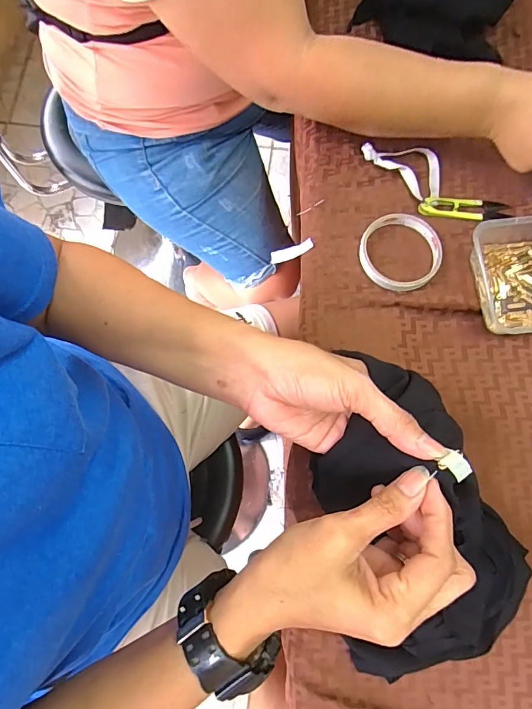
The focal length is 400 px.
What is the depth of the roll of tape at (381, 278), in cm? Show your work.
Edges: (358, 253), (443, 253)
Physical span ~ 9.1 cm
Span in the image = 443 - 358 = 85 px
Depth = focal length * physical span / span in the image = 400 * 9.1 / 85 = 42.8 cm
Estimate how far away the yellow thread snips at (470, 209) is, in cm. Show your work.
Edges: (417, 207), (510, 213)
Physical span ~ 10.3 cm
Span in the image = sqrt((510 - 417)**2 + (213 - 207)**2) = 93 px
Depth = focal length * physical span / span in the image = 400 * 10.3 / 93 = 44.3 cm
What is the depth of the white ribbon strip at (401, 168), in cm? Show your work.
Edges: (368, 142), (438, 197)
Physical span ~ 10.2 cm
Span in the image = sqrt((438 - 368)**2 + (197 - 142)**2) = 89 px
Depth = focal length * physical span / span in the image = 400 * 10.2 / 89 = 45.8 cm
